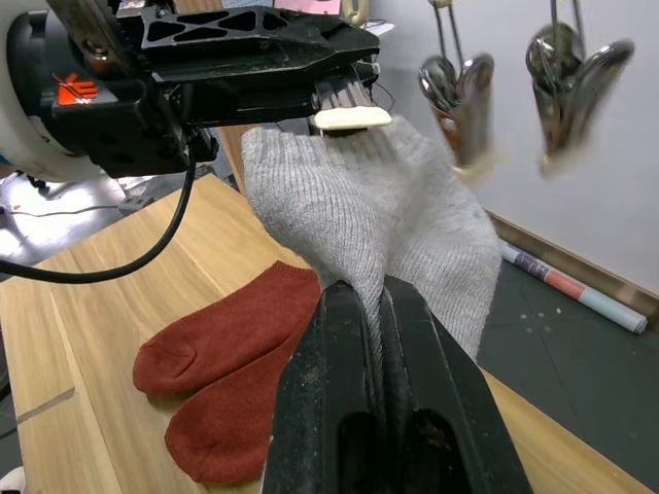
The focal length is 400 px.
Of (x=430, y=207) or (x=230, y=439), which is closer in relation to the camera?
(x=430, y=207)

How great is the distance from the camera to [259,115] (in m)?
0.123

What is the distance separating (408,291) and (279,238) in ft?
0.130

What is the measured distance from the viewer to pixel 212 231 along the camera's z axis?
46.6cm

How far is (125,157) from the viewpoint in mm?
132

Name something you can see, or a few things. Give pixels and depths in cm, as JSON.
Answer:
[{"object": "light grey ribbed fabric sock", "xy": [381, 220], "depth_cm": 10.8}]

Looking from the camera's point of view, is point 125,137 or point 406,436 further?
point 125,137

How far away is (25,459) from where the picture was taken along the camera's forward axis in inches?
11.62

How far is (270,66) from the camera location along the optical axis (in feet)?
0.368

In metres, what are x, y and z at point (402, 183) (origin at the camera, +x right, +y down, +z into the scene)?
(0.022, -0.019, 0.125)

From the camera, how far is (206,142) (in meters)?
0.150

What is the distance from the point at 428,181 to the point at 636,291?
108.8cm

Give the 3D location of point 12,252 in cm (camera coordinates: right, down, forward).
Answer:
(-135.5, 3.8, 169.3)

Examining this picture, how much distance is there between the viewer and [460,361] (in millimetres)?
66

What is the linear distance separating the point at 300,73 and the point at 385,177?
3.9 centimetres

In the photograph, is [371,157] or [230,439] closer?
[371,157]

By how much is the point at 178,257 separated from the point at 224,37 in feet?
1.191

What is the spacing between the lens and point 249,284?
38.5cm
